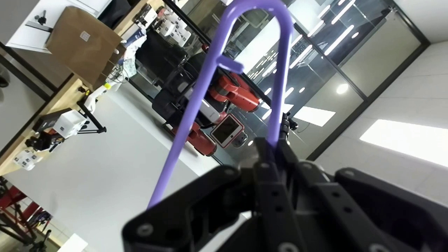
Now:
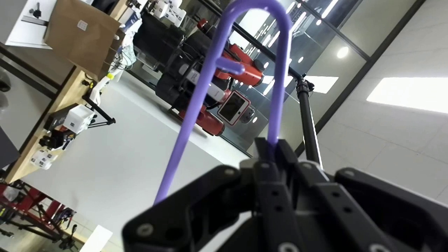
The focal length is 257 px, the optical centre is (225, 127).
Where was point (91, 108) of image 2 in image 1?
[84, 115]
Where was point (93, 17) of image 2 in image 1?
[97, 30]
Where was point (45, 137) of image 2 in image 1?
[32, 138]
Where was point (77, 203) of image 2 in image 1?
[56, 208]
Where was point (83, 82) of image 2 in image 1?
[79, 88]
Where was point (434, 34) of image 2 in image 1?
[430, 83]
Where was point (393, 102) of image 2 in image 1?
[385, 144]
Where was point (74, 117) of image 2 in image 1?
[65, 121]
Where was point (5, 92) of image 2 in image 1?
[2, 88]
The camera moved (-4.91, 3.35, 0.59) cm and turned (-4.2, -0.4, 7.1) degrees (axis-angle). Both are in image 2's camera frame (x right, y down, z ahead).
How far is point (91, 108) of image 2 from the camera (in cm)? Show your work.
Same point in image 1: (84, 115)
Lens distortion: small
Corrected for the turn = (84, 115) rotated by (4.2, 0.4, -7.1) degrees = (84, 114)
Shift in x = 84 - 91 = -7 px, too small to triangulate
Depth by eye: about 174.4 cm
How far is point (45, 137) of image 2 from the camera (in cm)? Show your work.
Same point in image 1: (32, 138)
Lens distortion: small
Corrected for the turn = (32, 138) rotated by (4.2, 0.4, -7.1) degrees = (37, 143)
Shift in x = 37 - 45 = -8 px, too small to triangulate
Depth by eye: about 153.7 cm
